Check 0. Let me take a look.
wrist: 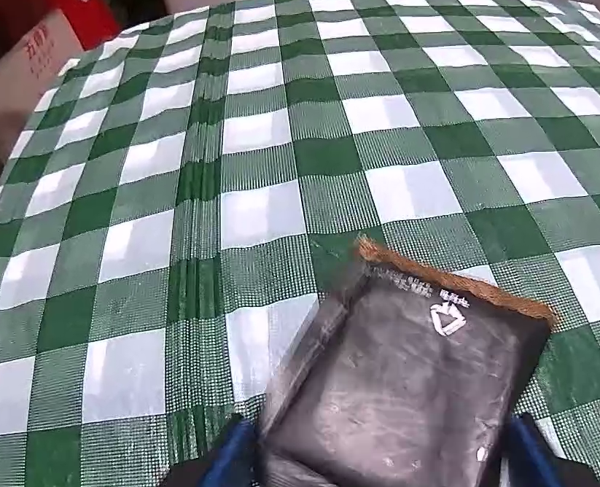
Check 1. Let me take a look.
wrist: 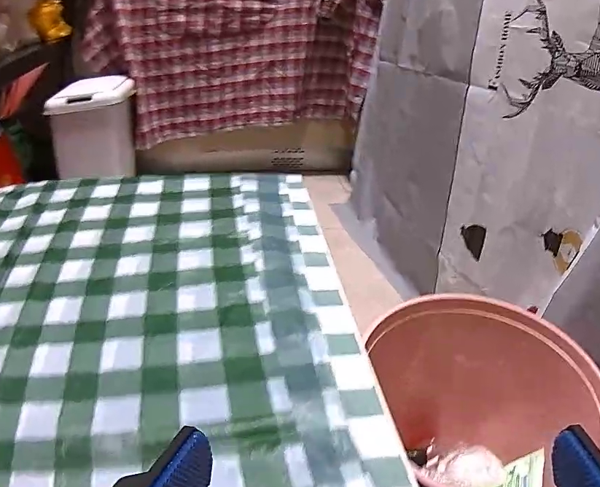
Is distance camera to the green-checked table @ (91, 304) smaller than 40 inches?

Yes

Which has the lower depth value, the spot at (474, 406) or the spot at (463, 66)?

The spot at (474, 406)

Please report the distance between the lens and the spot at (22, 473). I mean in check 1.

Approximately 8.5 inches

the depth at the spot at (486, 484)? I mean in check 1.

Approximately 15.3 inches

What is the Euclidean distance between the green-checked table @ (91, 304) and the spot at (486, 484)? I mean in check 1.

Approximately 16.7 inches

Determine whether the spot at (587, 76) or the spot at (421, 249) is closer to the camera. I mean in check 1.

The spot at (587, 76)

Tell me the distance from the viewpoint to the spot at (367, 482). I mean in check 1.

Approximately 9.1 inches

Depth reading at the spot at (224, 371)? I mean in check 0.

Approximately 5.3 inches

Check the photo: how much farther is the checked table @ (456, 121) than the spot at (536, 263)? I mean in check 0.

Approximately 2.3 inches

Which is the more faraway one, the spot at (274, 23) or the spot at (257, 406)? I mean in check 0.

The spot at (274, 23)

